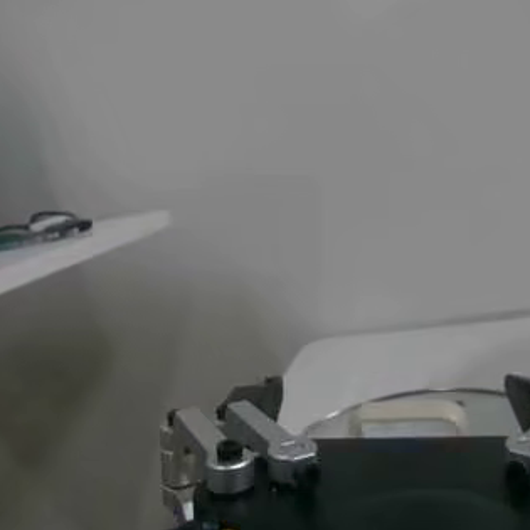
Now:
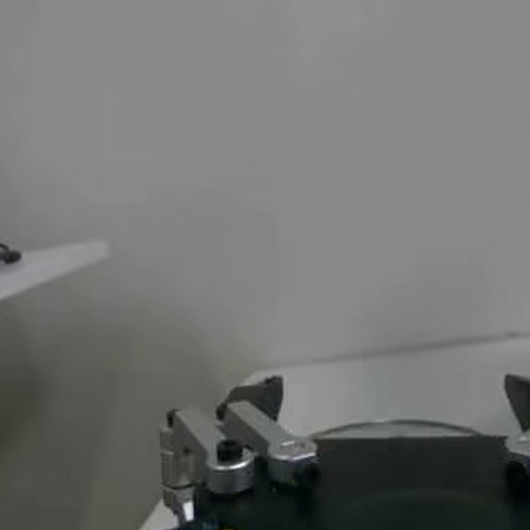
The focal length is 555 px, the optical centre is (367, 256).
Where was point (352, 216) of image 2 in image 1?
[407, 186]
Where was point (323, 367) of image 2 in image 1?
[378, 337]
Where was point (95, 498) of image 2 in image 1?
[158, 459]
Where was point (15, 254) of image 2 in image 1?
[87, 223]
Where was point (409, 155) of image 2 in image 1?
[466, 124]
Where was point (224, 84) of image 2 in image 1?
[281, 56]
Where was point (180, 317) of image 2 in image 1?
[238, 286]
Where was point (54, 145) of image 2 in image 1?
[119, 119]
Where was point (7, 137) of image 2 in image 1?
[75, 111]
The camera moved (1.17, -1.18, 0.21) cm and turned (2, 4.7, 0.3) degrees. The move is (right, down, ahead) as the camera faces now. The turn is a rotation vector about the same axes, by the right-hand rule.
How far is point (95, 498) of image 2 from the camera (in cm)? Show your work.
Same point in image 1: (158, 459)
Lens distortion: small
Corrected for the turn = (158, 459) rotated by (-2, -4.7, -0.3) degrees = (102, 490)
Shift in y = 490 − 498 = -8 px, too small to triangulate
Depth ≈ 80.2 cm
